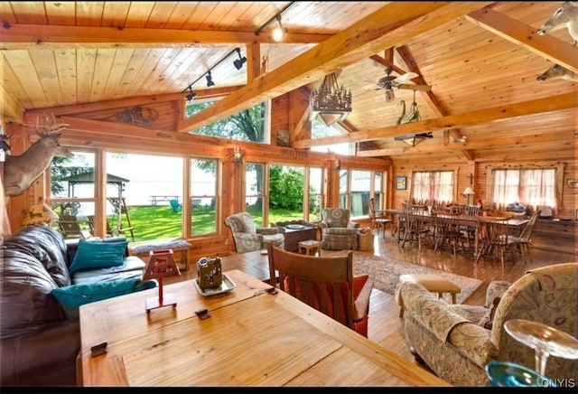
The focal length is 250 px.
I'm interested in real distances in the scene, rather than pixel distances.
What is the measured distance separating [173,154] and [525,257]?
7.24 meters

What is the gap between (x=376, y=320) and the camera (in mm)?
2646

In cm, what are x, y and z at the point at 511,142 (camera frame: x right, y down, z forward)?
(463, -114, 520)

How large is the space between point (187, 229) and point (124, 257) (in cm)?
169

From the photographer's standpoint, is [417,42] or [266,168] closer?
[417,42]

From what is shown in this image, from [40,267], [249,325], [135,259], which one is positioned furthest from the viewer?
[135,259]

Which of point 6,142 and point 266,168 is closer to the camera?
point 6,142

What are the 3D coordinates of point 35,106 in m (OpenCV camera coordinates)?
(-3.36, -1.20, 3.31)

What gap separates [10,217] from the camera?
10.5ft

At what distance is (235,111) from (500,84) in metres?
5.23

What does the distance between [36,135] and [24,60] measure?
1.94m

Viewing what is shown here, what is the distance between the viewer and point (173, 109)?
4.61m

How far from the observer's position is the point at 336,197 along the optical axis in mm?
7383

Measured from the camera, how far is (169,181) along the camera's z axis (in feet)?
15.7

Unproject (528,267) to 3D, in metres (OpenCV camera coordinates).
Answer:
(4.30, 1.27, 4.48)

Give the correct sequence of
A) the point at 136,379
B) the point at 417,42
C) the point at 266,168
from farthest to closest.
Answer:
1. the point at 266,168
2. the point at 417,42
3. the point at 136,379

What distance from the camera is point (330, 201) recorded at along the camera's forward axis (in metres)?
7.32

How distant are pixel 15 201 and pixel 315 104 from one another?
162 inches

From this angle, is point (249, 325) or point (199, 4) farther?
point (249, 325)

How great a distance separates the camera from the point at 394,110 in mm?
6492

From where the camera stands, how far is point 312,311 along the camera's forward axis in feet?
3.73

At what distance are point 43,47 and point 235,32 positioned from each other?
1335 millimetres

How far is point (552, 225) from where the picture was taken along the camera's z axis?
5.98m
